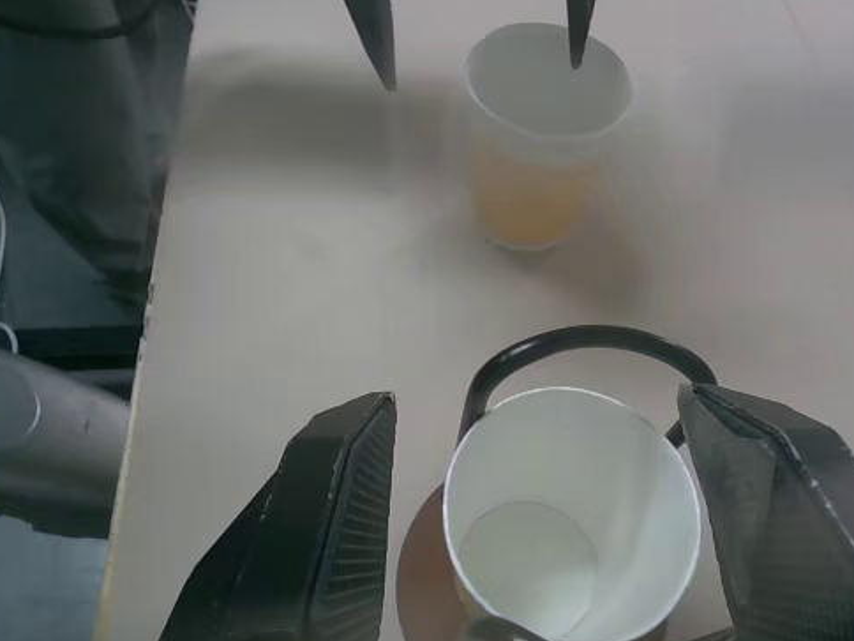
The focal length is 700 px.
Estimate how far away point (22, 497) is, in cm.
40.7
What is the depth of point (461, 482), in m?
0.21
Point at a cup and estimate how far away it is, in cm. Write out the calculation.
Position in the image: (546, 115)
Endpoints: (548, 25), (548, 246)
Span in pixels = 246 - 25 = 221 px
Physical span ≈ 9.9 cm
Distance = focal length * physical span / span in pixels = 700 * 9.9 / 221 = 31.4 cm
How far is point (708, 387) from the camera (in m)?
0.10
